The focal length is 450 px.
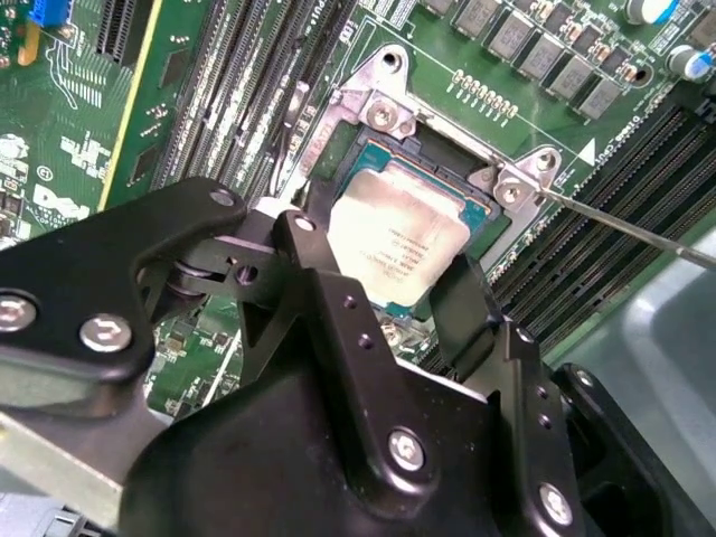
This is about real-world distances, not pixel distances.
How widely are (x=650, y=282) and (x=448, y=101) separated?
0.101 m

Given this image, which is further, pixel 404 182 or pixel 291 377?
pixel 404 182

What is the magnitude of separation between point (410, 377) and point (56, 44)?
13.5 centimetres

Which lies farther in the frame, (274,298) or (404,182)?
(404,182)

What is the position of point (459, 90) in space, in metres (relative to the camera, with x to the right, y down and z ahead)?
(0.030, -0.051, 0.128)

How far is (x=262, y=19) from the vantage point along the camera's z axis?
0.119m

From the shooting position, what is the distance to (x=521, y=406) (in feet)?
0.290

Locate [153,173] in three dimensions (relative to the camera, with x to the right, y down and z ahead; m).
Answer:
(-0.064, -0.029, 0.138)

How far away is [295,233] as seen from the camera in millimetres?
110

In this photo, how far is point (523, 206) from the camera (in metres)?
0.144

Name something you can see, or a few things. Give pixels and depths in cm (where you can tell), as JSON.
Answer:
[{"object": "socket", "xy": [509, 186], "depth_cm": 13.6}, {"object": "cpu", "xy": [399, 234], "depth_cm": 14.5}, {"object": "wire lever", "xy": [627, 229]}, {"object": "green motherboard", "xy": [203, 67], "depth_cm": 12.5}]

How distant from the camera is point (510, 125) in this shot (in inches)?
5.23

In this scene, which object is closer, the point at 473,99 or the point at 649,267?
the point at 473,99

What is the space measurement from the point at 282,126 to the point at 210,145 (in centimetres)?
2.4

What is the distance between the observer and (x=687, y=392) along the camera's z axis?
13.4 cm

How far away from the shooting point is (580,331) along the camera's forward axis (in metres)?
0.172

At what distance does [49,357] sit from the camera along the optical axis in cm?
5.6
